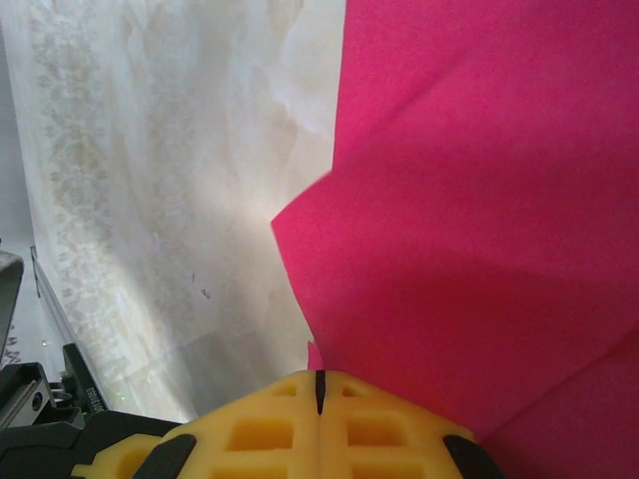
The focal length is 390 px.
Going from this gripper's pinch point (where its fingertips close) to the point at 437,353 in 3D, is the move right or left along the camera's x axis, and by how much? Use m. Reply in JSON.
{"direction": "right", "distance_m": 0.020}

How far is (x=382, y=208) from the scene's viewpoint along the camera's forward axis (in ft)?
0.241

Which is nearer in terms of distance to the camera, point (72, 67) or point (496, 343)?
point (496, 343)

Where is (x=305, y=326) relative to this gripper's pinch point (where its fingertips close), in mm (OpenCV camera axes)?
(-4, -14, 8)

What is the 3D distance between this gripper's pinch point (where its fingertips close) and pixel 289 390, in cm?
1.6

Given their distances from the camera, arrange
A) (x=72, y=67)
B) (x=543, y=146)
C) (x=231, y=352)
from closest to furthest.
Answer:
(x=543, y=146), (x=231, y=352), (x=72, y=67)

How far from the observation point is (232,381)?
13.9 centimetres

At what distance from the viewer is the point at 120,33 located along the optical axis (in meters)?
0.161

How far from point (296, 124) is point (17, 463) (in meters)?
0.108

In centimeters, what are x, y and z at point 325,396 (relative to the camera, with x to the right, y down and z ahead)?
(0.1, 3.0, 7.7)

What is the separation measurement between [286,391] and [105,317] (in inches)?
9.30

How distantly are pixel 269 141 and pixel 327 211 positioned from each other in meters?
0.028

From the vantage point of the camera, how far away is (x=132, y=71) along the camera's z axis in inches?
6.24

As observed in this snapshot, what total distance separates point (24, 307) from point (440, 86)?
67.0 cm

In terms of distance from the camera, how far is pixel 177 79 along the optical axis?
0.130 m

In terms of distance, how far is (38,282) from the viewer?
533mm

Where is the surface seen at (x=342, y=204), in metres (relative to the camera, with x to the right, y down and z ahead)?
(0.005, -0.008, 0.081)

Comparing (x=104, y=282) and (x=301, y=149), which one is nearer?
(x=301, y=149)

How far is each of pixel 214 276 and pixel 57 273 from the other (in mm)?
345

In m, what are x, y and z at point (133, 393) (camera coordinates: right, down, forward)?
(-0.119, 0.095, 0.248)

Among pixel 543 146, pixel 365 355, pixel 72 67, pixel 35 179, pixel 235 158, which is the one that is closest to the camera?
pixel 543 146

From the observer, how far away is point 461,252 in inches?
2.49

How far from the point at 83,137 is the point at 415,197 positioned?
0.233 m

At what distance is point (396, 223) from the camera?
0.235ft

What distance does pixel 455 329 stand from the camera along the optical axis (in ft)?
0.217

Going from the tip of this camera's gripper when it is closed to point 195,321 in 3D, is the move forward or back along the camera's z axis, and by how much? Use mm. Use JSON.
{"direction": "forward", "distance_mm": 60}

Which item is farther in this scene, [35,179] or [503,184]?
[35,179]
